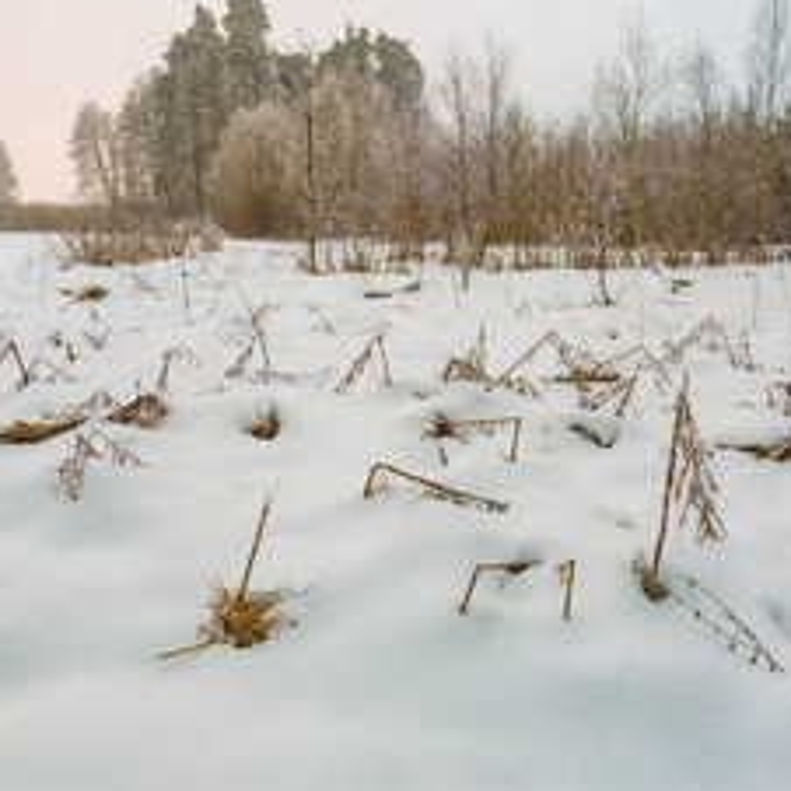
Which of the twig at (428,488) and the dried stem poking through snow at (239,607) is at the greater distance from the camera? the twig
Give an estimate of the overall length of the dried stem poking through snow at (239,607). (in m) 0.59 m
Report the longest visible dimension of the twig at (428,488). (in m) 0.67 m
